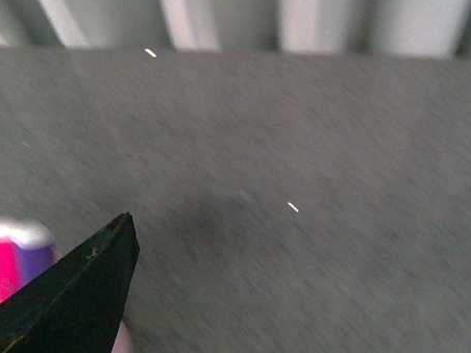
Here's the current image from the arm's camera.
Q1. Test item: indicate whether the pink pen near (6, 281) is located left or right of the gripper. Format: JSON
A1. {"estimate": "left"}

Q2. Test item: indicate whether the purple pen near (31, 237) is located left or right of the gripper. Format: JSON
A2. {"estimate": "left"}

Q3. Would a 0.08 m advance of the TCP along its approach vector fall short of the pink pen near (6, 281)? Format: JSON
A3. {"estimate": false}

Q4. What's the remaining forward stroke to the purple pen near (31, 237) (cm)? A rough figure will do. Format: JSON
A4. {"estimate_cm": 6}

